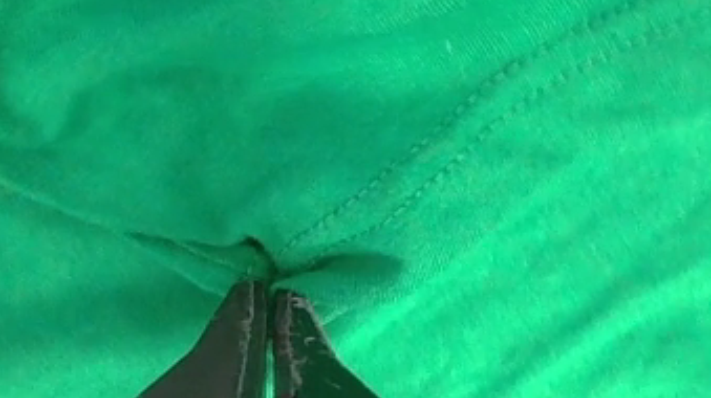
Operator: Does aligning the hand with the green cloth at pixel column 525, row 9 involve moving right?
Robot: yes
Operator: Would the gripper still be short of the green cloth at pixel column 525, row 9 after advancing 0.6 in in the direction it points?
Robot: yes
